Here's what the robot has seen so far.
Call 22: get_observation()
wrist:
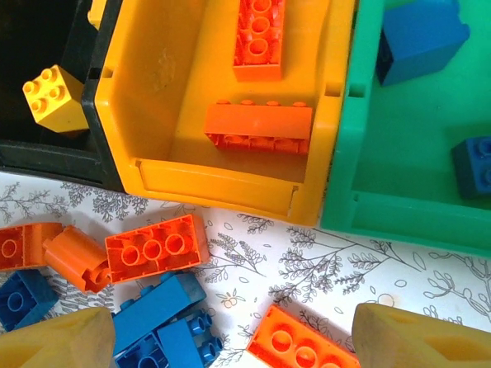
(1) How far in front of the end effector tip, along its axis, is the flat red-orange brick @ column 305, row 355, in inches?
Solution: 2.4 inches
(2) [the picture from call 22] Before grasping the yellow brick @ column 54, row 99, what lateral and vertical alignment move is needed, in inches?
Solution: left 4.7 inches / up 1.6 inches
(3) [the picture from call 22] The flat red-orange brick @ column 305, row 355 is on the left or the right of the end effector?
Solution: right
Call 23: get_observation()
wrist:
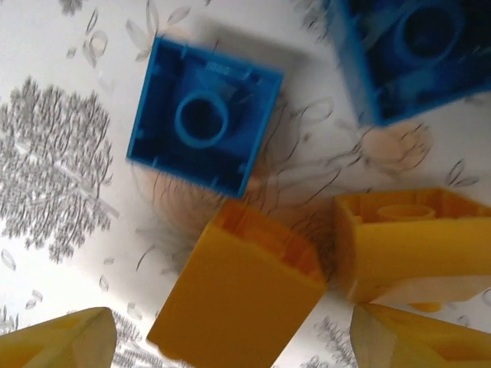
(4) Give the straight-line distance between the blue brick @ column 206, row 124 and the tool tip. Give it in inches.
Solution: 2.2 inches
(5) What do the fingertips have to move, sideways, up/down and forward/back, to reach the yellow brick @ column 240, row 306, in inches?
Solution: right 0.0 inches / up 0.6 inches / back 0.4 inches
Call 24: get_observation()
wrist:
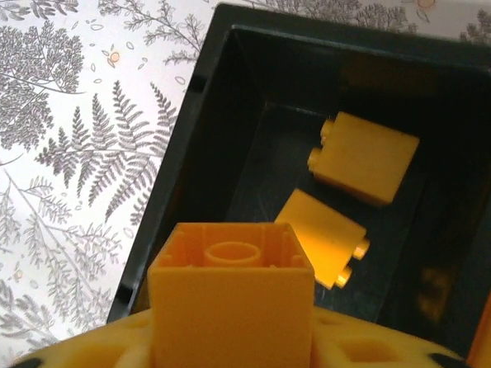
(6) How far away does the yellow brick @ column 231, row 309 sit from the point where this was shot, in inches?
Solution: 2.5 inches
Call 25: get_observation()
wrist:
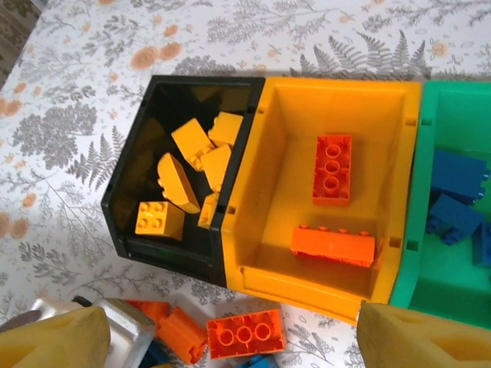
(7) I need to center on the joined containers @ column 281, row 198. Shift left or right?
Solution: right
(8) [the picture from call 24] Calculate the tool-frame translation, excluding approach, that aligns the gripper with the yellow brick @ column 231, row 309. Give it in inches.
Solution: left 0.0 inches / up 1.0 inches
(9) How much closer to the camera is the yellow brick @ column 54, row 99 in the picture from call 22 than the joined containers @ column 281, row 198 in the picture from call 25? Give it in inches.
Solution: 3.8 inches
